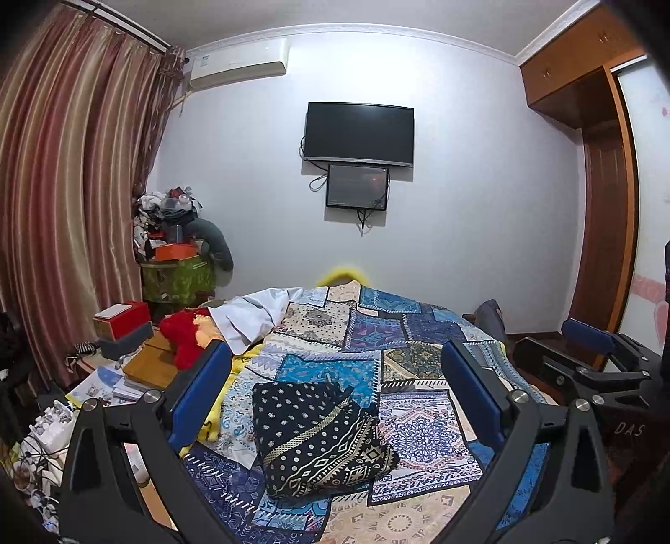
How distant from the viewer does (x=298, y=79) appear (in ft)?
5.12

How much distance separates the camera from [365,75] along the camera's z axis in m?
1.52

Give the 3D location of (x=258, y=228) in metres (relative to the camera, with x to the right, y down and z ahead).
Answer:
(-0.570, -0.311, 1.826)

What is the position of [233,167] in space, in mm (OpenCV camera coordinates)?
(-783, -784, 1741)

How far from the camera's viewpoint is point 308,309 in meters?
0.95

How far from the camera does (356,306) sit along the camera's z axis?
1003mm

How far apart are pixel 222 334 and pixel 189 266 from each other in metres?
1.04

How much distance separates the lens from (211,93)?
1621mm

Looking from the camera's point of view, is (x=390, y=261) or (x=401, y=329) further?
(x=390, y=261)

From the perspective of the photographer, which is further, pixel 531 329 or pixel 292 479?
pixel 531 329

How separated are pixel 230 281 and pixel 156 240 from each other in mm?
689

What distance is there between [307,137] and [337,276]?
3.316 ft

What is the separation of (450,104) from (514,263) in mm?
1351

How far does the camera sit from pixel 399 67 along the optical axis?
147.4cm

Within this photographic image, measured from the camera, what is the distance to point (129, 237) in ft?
4.56

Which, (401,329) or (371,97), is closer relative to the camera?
(401,329)

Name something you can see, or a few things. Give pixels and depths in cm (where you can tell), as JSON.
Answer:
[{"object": "smaller screen", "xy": [357, 186], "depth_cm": 164.2}, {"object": "wooden wardrobe", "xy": [595, 167]}, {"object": "dark television", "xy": [359, 131], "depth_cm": 156.6}, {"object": "air conditioner", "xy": [239, 62], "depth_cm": 142.7}, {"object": "red plush toy", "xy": [184, 338], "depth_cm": 63.6}, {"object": "white crumpled sheet", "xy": [251, 317], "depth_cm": 86.9}]

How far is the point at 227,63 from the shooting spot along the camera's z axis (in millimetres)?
1433
